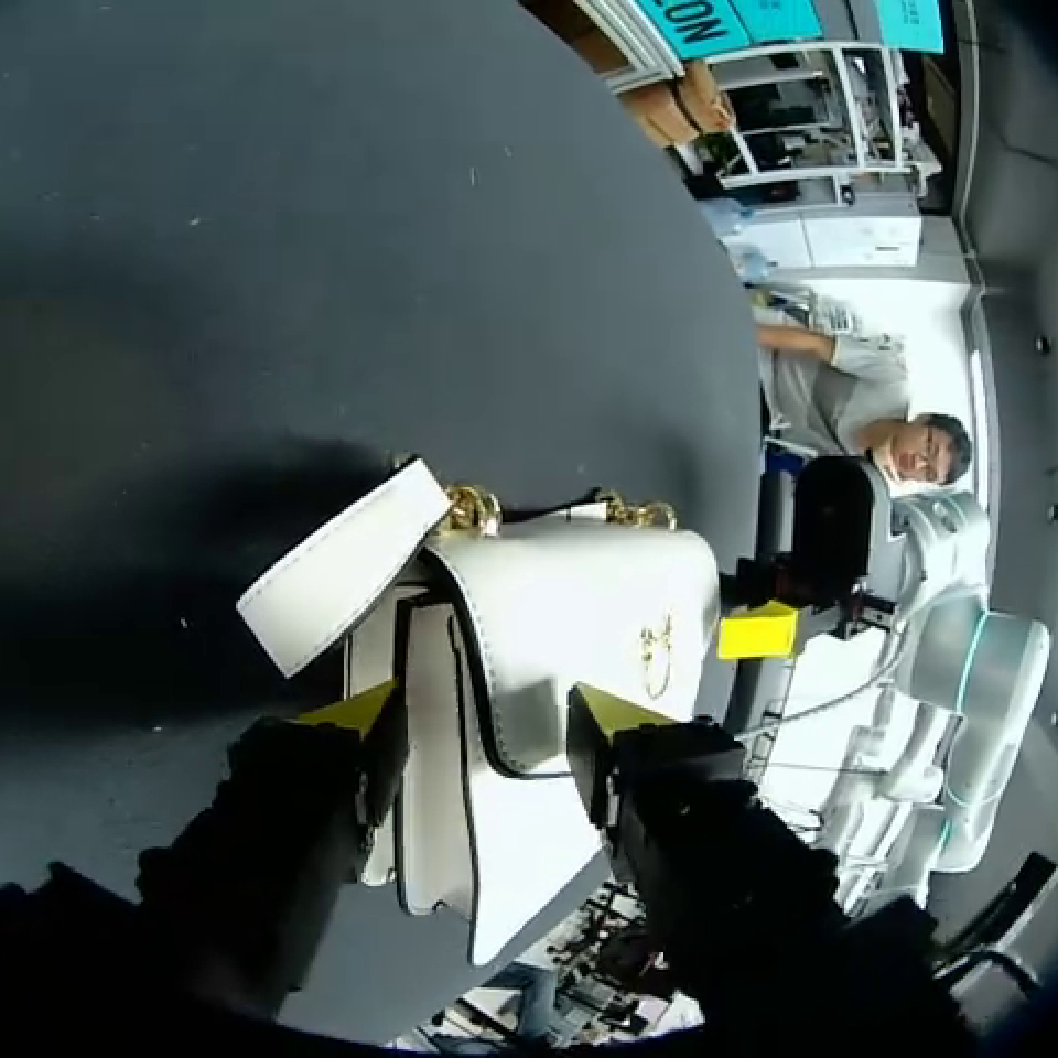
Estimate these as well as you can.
If I crop a thin strip at a time from the left side, which of the handbag seen at 494,611 or the white strap seen at 303,605 stays in the picture longer? Return JSON.
=> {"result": "the handbag"}
Which word wrongly describes where the white strap seen at 303,605 is relative to the handbag seen at 494,611, right or left? Return JSON.
=> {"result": "right"}
